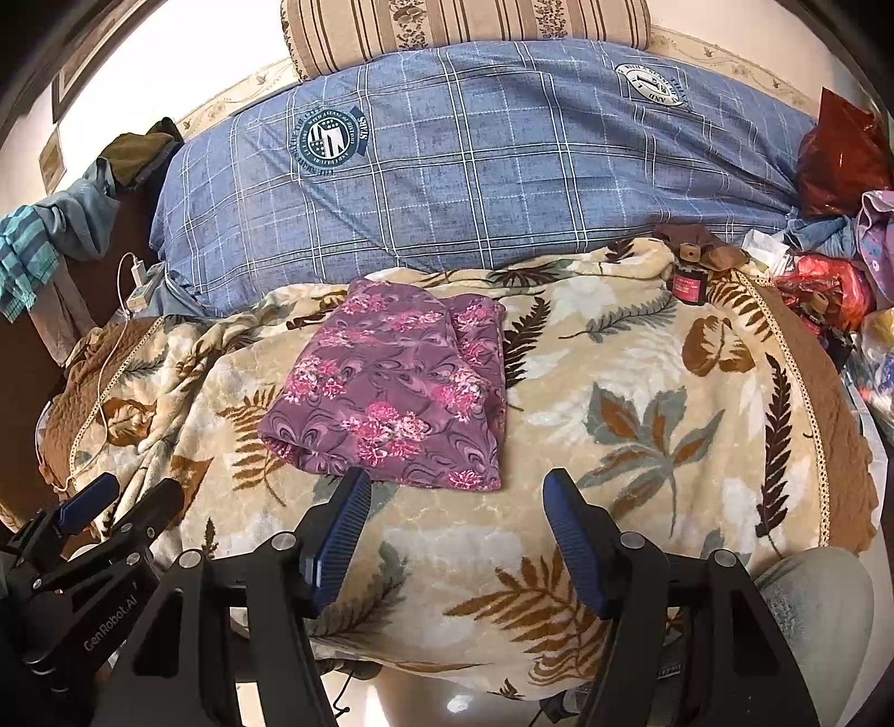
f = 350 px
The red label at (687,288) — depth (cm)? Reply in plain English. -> Maybe 41.7 cm.
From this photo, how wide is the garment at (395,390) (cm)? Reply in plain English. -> roughly 20.8 cm
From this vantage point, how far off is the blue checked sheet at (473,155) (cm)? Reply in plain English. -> Depth: 45.5 cm.
